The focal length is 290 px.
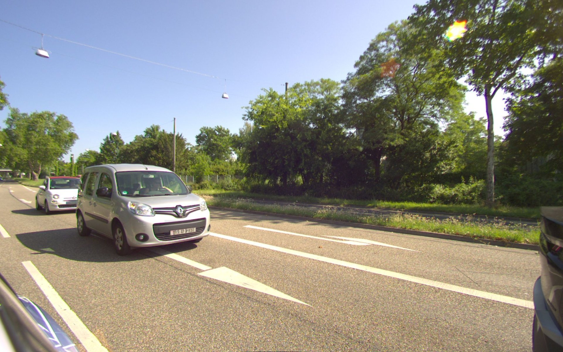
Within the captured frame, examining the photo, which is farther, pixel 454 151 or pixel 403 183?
pixel 403 183

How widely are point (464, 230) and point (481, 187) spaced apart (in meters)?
13.1

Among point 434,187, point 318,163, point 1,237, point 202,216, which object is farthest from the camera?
point 318,163

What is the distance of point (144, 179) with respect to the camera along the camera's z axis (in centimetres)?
735

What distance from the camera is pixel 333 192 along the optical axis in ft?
74.2

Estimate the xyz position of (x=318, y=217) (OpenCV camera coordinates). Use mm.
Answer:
(1373, 1357, 9703)

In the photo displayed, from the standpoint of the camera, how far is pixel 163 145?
5001cm

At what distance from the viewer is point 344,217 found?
9.11 metres

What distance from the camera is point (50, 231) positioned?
8.16 m

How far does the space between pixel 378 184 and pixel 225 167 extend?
3417 centimetres

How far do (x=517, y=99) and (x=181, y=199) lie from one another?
60.8 feet

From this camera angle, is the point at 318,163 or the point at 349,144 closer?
the point at 318,163

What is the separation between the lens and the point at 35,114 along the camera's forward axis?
74.8 m

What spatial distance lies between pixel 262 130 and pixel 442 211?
1427cm

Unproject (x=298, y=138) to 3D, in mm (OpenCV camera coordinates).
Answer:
(1488, -2520, 20808)

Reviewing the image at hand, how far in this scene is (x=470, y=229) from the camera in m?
7.20

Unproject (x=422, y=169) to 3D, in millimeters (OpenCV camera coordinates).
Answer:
(9323, -342, 18729)

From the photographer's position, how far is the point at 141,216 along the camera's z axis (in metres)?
5.20

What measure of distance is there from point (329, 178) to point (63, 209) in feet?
64.5

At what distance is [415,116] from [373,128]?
419 cm

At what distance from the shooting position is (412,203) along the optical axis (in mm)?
16968

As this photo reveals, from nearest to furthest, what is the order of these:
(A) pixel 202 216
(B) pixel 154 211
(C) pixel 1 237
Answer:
(B) pixel 154 211
(A) pixel 202 216
(C) pixel 1 237
